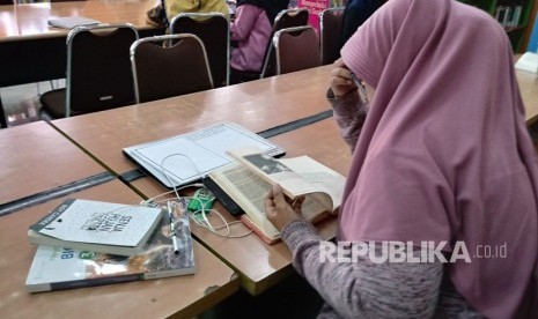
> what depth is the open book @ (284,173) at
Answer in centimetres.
124.9 centimetres
